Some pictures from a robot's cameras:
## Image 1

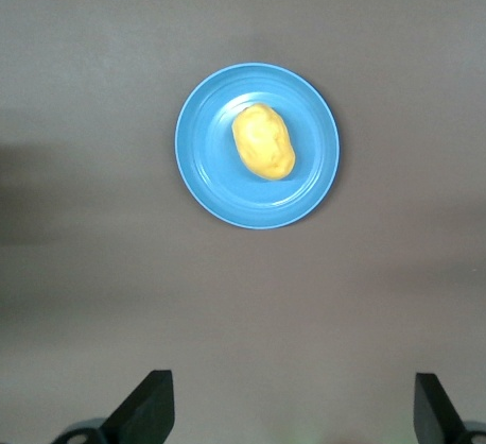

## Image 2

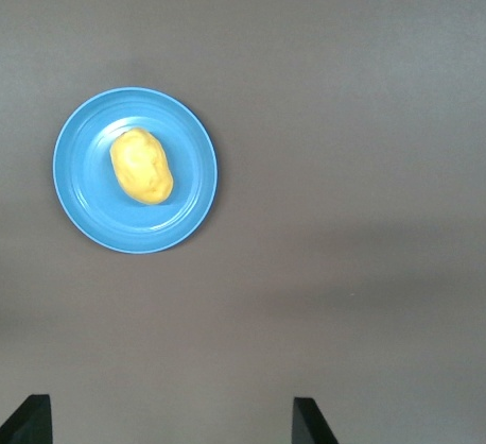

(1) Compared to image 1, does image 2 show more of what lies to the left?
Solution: no
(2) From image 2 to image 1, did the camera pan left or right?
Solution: left
